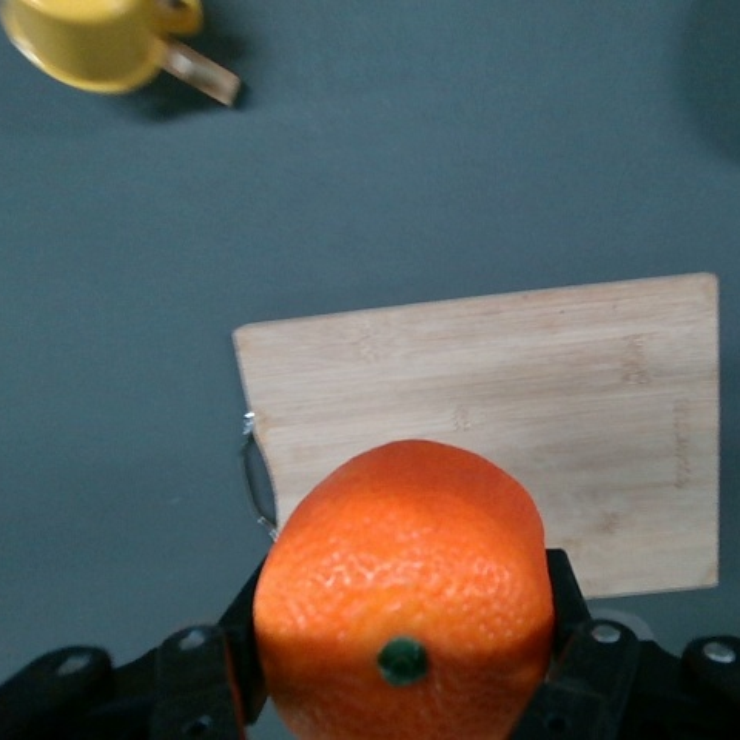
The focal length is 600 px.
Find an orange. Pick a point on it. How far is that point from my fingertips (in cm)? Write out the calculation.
Where the fingertips would meet: at (417, 602), depth ≈ 16.4 cm
Orange: at (404, 597), depth ≈ 11.3 cm
Ahead = object depth − fingertip depth = 11.3 − 16.4 = -5.1 cm
Right of the fingertips ≈ 0.1 cm
Down from the fingertips ≈ -2.0 cm
Straight-line distance = √(ahead² + right² + down²) = √((-5.1)² + 0.1² + (-2.0)²) = 5.5 cm
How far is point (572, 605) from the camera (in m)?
0.126
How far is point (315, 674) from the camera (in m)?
0.114
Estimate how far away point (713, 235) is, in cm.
40.3
